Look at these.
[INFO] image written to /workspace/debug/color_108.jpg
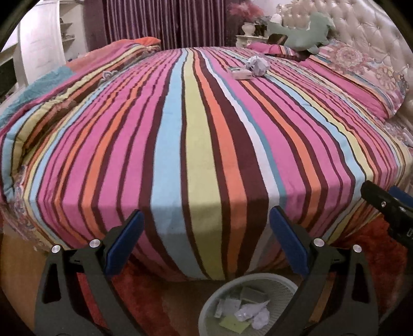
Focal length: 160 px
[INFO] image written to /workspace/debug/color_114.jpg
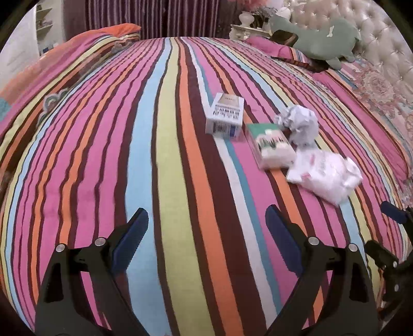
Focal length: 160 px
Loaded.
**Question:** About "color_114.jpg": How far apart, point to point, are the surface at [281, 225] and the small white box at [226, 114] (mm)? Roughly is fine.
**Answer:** 159mm

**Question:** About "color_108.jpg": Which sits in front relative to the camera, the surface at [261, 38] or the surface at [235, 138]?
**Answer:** The surface at [235, 138]

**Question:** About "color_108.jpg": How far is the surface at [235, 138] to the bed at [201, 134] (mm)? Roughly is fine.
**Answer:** 42mm

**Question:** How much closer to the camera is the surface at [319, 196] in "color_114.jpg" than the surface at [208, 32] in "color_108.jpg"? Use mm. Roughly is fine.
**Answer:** 1812mm

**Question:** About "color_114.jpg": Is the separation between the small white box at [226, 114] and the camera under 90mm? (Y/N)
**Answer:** N

